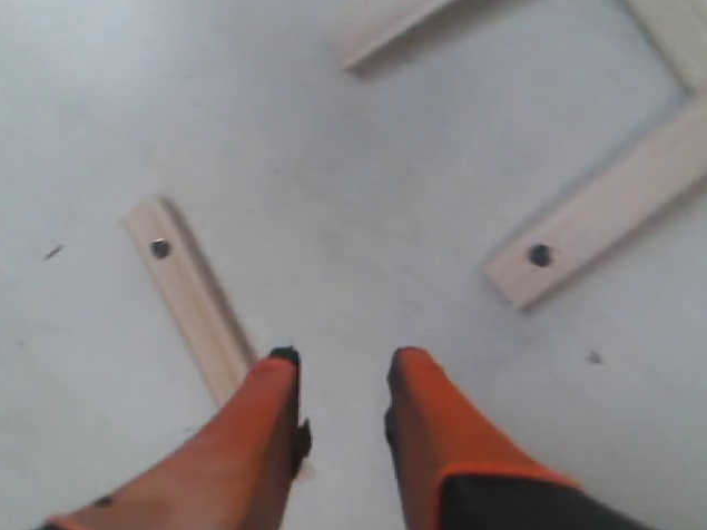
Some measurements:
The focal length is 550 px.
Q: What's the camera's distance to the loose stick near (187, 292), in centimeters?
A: Roughly 21.1 centimeters
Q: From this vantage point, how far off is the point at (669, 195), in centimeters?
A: Roughly 17.7 centimeters
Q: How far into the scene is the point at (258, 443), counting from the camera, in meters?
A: Roughly 0.080 meters
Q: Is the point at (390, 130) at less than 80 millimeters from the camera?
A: No
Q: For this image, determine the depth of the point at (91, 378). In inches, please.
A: Roughly 8.7 inches
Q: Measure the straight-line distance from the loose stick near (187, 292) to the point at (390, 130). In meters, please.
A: Roughly 0.098 meters
